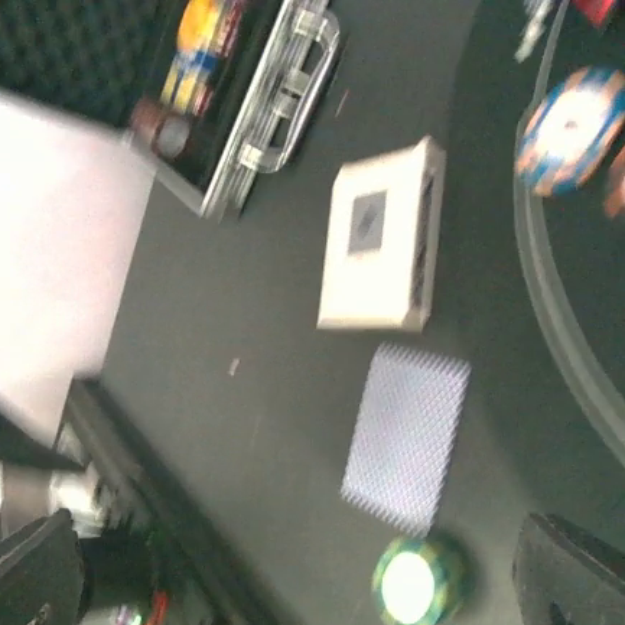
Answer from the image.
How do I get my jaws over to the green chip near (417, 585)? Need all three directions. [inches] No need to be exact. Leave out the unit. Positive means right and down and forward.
(+2, +5, +4)
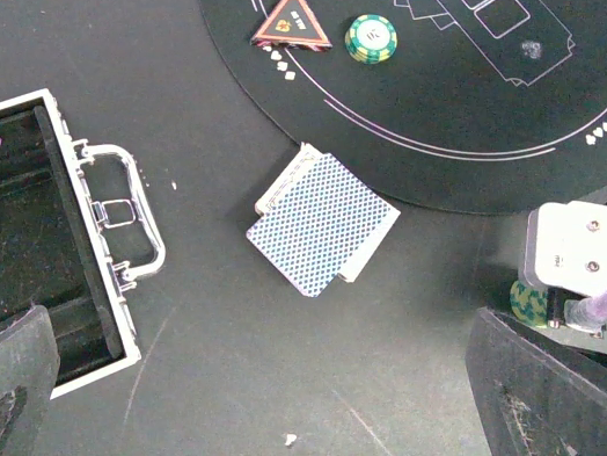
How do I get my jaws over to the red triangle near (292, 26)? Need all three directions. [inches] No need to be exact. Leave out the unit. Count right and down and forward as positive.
(+1, -1, +13)
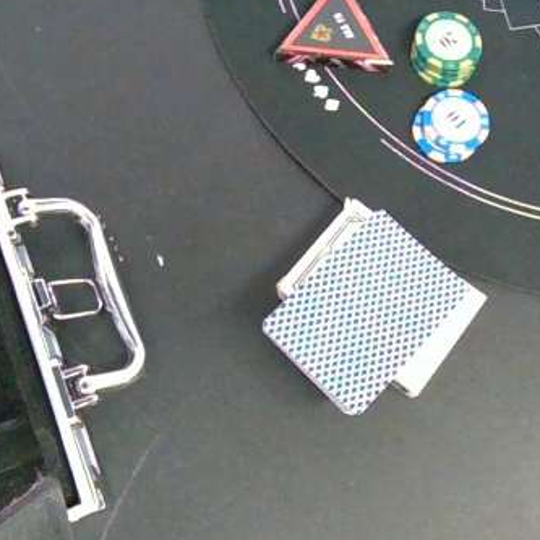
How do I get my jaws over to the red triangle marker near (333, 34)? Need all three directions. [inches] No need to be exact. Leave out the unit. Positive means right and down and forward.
(-1, -2, +13)
